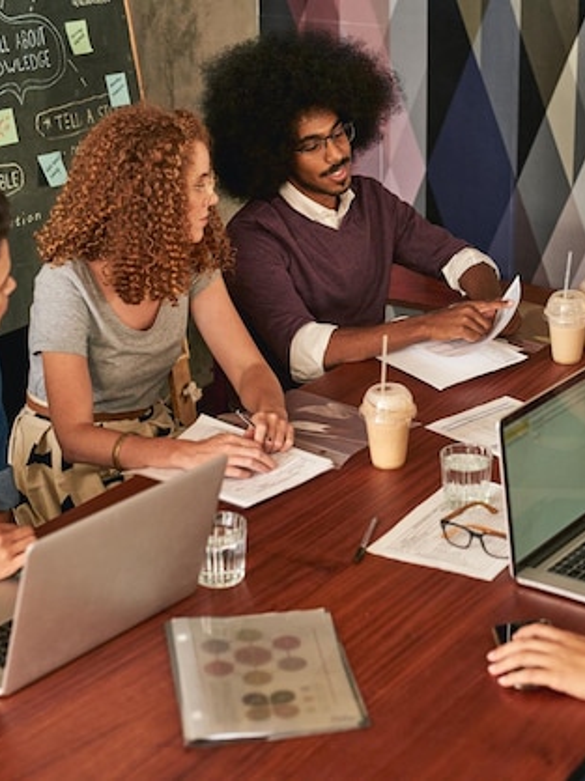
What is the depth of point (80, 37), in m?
3.529
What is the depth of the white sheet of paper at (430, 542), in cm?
202.3
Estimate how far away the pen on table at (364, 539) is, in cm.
202.1
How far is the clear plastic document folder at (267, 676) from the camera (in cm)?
167.2
